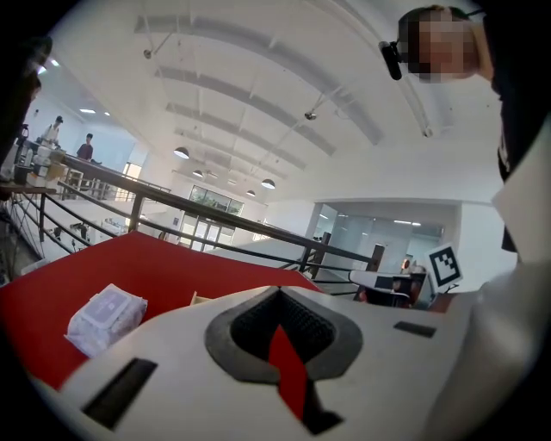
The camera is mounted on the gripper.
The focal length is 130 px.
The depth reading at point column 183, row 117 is 3.3 m.
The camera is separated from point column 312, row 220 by 4.3 m.
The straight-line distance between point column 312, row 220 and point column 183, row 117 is 6.0 m.
